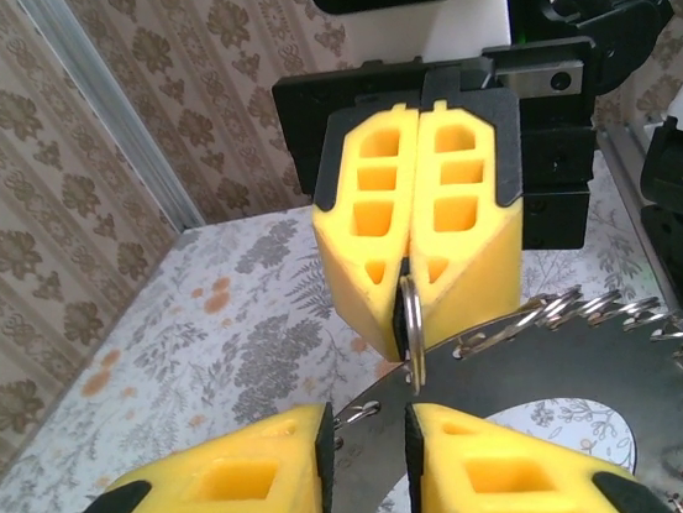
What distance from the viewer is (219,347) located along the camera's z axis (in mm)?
604

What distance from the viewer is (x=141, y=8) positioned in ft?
2.324

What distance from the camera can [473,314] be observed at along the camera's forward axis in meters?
0.108

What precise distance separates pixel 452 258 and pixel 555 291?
0.429 metres

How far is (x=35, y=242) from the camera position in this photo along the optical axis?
677mm

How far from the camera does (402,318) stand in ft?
0.326

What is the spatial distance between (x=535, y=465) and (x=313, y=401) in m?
0.438

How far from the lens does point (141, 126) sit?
83.6cm

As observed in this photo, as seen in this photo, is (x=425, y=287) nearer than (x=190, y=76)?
Yes

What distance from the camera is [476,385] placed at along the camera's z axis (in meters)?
0.112

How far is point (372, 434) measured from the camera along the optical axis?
0.111m

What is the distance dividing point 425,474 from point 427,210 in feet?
0.189

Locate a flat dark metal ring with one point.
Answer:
[579,373]

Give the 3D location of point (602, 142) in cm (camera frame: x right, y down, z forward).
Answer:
(36.4, -15.9, 65.0)

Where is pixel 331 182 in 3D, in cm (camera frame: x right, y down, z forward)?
(-0.2, -1.9, 12.4)

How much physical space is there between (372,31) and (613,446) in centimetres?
35.1

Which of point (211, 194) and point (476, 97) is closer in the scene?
point (476, 97)

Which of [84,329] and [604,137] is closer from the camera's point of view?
[604,137]
